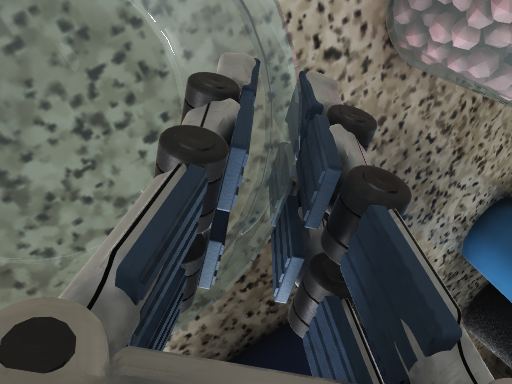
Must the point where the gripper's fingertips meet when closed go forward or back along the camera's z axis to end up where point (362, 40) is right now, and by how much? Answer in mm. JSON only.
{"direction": "forward", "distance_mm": 202}

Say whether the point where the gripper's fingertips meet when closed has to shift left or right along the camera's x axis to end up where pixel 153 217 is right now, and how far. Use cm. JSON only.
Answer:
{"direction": "left", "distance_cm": 1.9}

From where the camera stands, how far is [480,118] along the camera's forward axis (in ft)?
1.611

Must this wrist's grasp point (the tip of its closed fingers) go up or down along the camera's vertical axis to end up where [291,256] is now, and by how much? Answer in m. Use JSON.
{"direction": "down", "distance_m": 0.030}

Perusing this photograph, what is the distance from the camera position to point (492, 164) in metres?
0.558

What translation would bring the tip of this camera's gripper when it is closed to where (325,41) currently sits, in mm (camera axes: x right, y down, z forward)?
(49, -98, 185)

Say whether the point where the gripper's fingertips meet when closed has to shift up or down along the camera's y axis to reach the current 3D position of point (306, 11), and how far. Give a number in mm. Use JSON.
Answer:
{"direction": "up", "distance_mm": 112}

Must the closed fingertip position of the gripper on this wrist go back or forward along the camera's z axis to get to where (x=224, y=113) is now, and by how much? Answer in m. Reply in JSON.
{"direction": "back", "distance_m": 0.038}

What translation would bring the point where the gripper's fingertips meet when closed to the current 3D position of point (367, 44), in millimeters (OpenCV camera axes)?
(85, -103, 207)

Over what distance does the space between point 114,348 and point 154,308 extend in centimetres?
1.7

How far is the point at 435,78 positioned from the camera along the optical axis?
1.373ft

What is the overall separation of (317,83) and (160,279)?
0.296ft

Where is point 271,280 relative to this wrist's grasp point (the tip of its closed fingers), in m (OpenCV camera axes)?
(0.013, 0.102, 0.302)

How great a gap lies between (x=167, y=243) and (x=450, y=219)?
0.570 metres

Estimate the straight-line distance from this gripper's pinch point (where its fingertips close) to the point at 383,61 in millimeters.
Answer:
265

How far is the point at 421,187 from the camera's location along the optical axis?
19.78 inches

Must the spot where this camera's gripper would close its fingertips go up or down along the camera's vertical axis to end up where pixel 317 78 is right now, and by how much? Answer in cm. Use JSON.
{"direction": "up", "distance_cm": 2.3}

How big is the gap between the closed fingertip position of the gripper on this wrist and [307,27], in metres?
0.203

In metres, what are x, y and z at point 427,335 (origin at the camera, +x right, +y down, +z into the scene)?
(0.027, 0.022, 0.070)

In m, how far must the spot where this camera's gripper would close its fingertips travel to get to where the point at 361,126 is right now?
0.037
